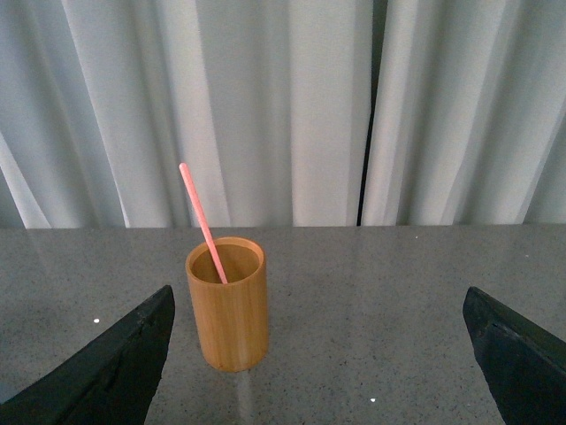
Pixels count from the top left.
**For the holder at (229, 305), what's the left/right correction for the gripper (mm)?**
60 to the left

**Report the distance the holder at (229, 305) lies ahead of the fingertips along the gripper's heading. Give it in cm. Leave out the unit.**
17.5

